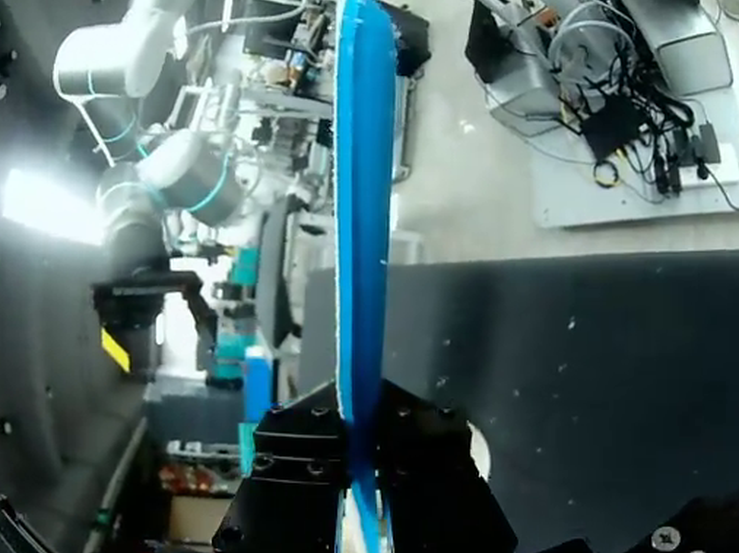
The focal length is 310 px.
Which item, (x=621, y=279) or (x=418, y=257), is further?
(x=418, y=257)

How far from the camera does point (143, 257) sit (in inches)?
10.60

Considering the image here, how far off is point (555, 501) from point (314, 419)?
18.7 centimetres

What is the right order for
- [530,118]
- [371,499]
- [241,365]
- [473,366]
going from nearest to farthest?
[371,499] < [473,366] < [530,118] < [241,365]

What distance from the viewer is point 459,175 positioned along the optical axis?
1357 mm

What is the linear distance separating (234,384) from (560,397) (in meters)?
2.061

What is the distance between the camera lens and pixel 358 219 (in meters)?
0.061

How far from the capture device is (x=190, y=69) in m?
3.491

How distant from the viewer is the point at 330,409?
8.5 cm

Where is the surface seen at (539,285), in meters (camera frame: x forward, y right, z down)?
(0.190, 0.117, 0.006)

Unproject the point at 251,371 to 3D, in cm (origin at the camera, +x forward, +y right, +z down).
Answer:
(146.9, -60.6, 49.5)

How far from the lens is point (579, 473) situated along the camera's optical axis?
0.129 metres

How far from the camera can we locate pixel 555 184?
812 mm

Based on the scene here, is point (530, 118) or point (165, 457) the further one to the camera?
point (165, 457)

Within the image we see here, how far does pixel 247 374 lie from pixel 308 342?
971mm

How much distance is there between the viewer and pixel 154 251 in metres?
0.282

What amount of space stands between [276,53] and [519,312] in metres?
2.357

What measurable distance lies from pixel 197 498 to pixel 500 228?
4.551m

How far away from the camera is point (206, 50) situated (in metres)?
3.650

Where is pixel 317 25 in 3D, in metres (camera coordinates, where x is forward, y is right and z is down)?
(1.551, -0.335, -1.692)

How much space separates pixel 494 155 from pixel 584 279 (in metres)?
1.170

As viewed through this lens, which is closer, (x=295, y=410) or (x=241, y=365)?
(x=295, y=410)

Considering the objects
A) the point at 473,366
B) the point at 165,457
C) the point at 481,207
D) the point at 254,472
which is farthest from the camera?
the point at 165,457
